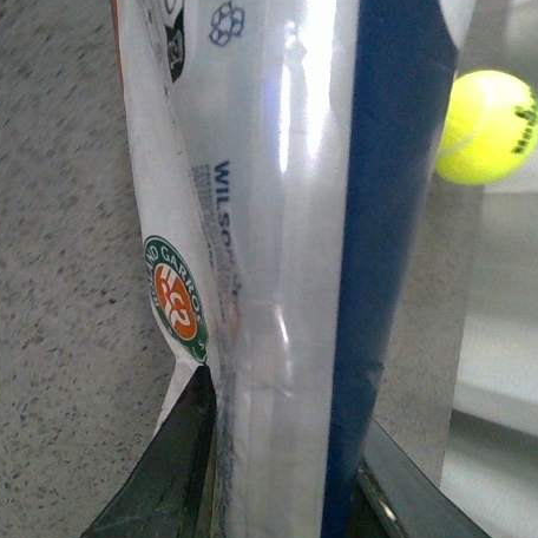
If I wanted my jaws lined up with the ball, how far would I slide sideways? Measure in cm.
15.5 cm right

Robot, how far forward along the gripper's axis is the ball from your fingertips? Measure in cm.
20.2 cm

